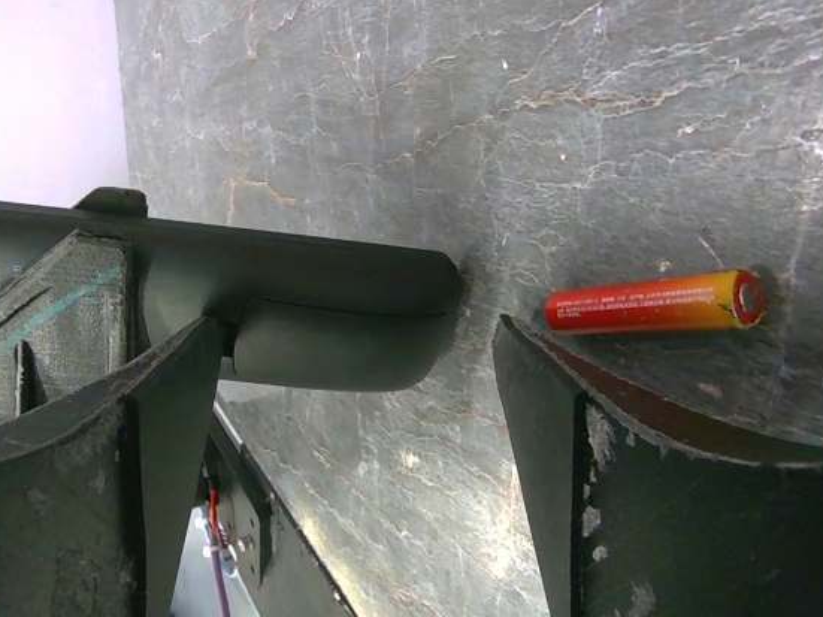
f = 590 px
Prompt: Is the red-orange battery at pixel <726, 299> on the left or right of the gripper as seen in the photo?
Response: right

